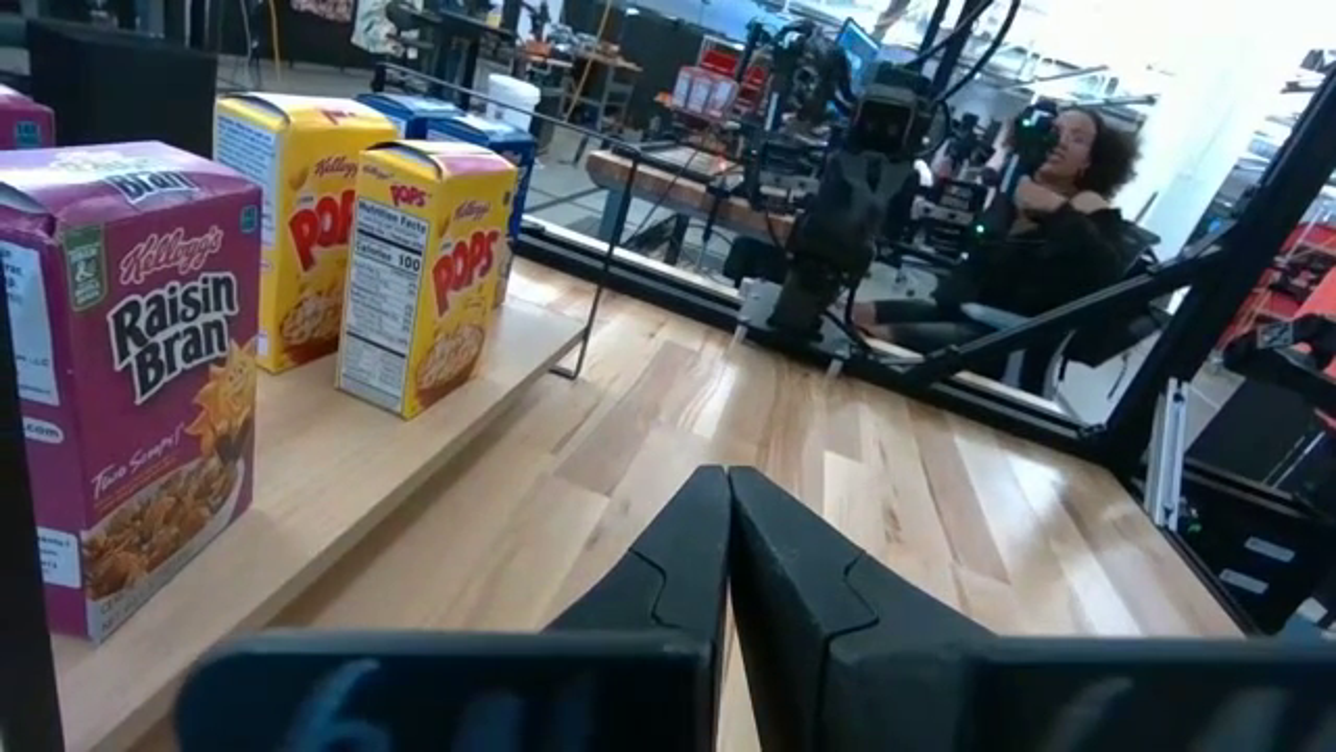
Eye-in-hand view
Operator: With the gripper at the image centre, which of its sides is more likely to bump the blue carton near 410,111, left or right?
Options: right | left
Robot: left
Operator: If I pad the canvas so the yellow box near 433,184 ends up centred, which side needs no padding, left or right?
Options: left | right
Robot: right
